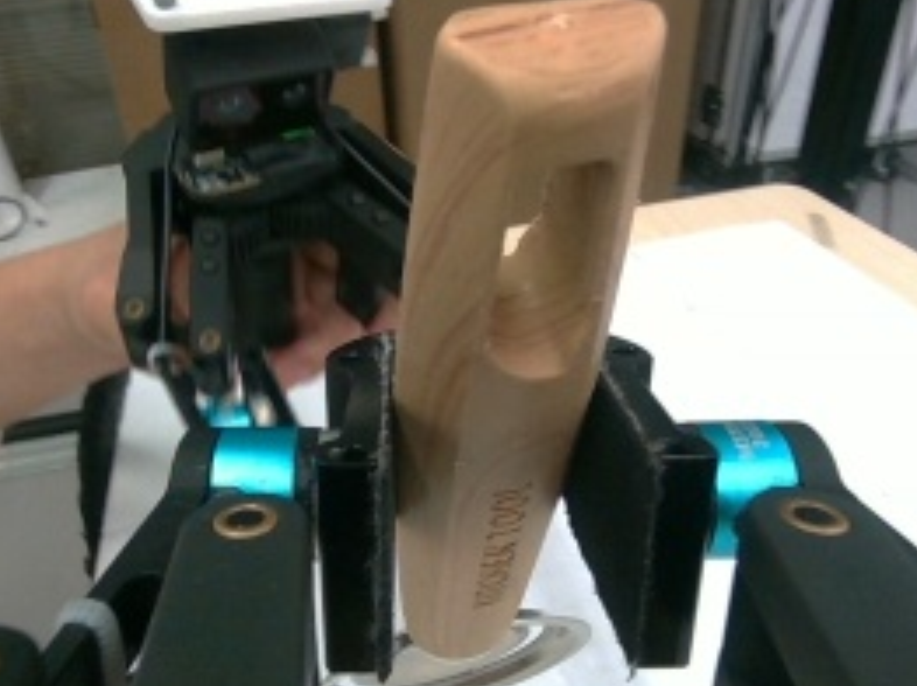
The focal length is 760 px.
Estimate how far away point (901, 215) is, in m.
2.034
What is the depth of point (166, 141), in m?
0.229
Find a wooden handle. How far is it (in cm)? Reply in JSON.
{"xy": [544, 64], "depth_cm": 6.6}
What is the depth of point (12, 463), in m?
1.457
